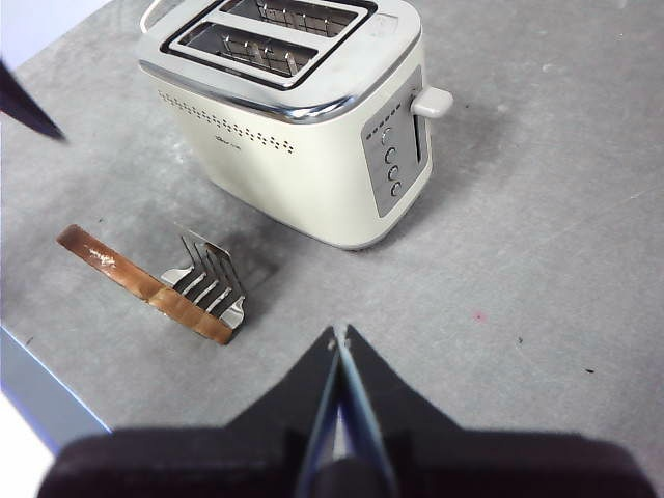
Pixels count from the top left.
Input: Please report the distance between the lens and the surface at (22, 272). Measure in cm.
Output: 54.2 centimetres
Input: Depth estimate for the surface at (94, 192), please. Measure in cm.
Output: 59.9 centimetres
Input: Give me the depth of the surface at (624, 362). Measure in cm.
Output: 35.3 centimetres
